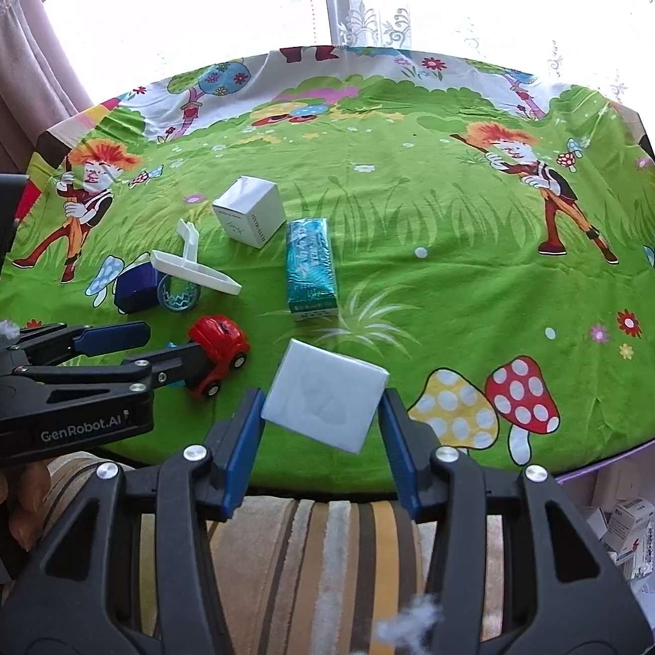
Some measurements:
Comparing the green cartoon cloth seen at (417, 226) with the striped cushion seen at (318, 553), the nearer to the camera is the striped cushion.
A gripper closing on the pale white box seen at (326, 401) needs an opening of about 3.9 cm.
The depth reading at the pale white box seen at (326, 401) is 10.8 cm.
